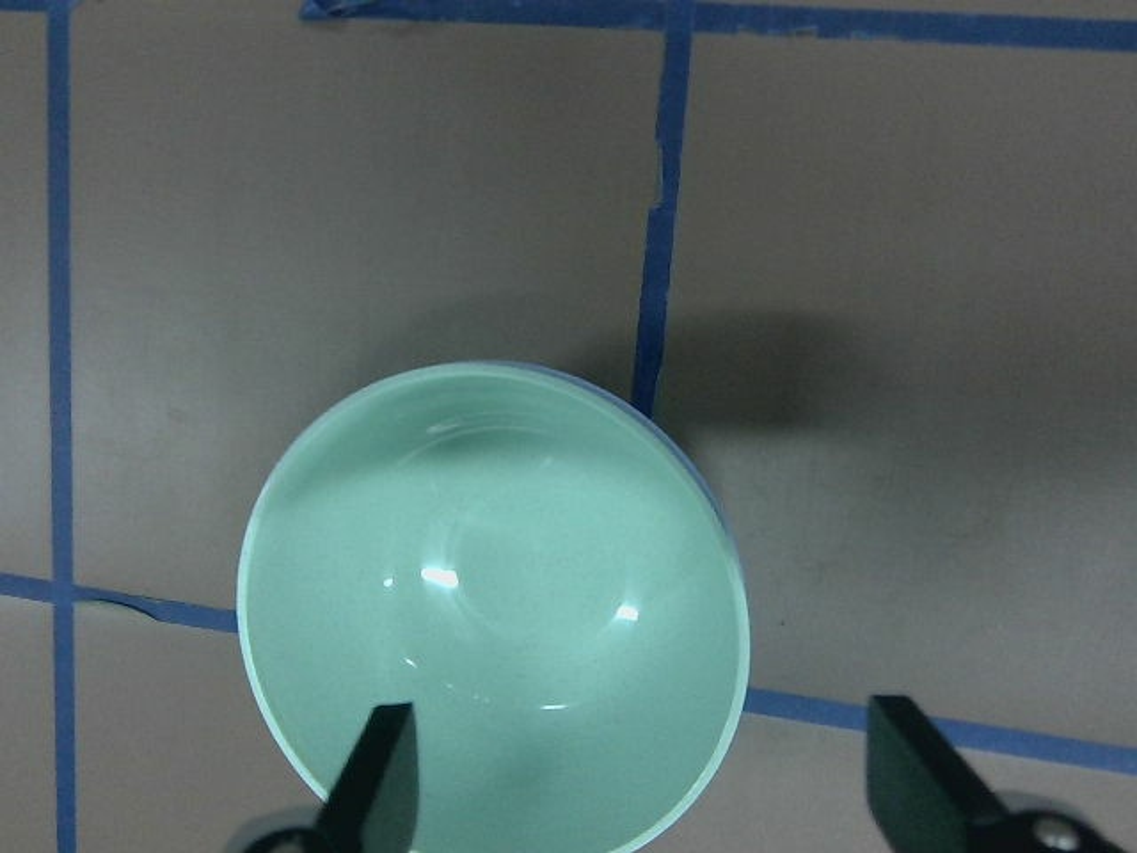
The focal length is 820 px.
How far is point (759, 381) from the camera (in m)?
0.295
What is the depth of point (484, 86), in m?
0.296
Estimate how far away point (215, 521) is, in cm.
33.4
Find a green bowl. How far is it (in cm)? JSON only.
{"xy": [484, 546], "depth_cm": 30.7}
